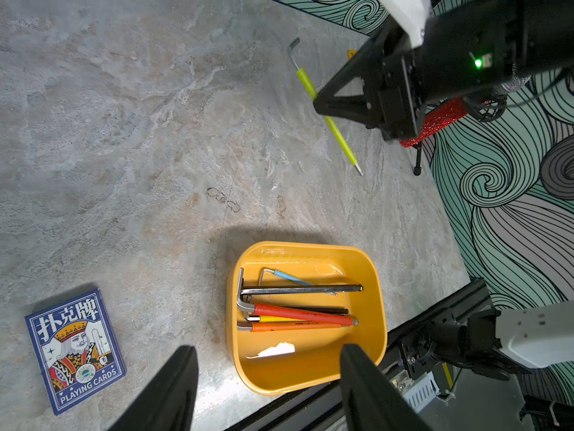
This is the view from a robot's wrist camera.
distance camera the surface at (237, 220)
The surface at (237, 220) sits about 0.366 m away.
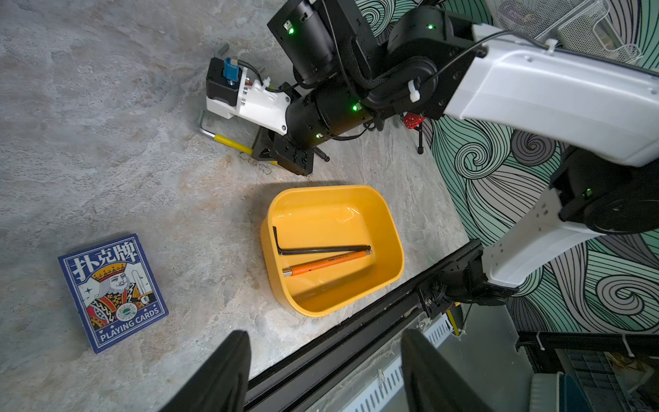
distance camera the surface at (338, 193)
The surface at (338, 193) sits about 0.391 m away.
